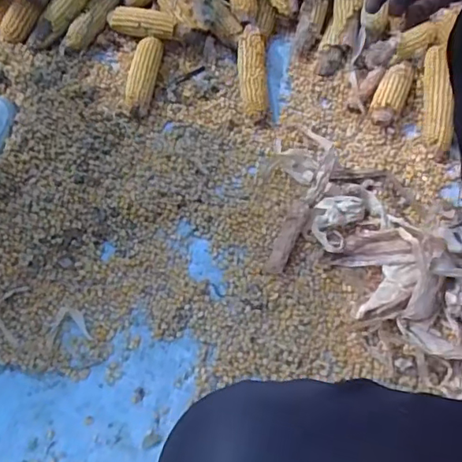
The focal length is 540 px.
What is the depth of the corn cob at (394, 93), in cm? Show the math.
Endpoints: (404, 60), (380, 125)
Actual span ≈ 12.3 cm
Span in the image = √((404 - 380)² + (125 - 60)²) = 69 px
Distance = focal length × actual span / span in the image = 540 × 12.3 / 69 = 96.3 cm
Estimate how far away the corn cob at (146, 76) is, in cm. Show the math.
Endpoints: (152, 36), (132, 114)
Actual span ≈ 14.5 cm
Span in the image = √((152 - 132)² + (114 - 36)²) = 81 px
Distance = focal length × actual span / span in the image = 540 × 14.5 / 81 = 96.7 cm
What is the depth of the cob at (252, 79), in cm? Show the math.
Endpoints: (250, 23), (255, 122)
Actual span ≈ 17.9 cm
Span in the image = √((255 - 250)² + (122 - 23)²) = 99 px
Distance = focal length × actual span / span in the image = 540 × 17.9 / 99 = 97.6 cm
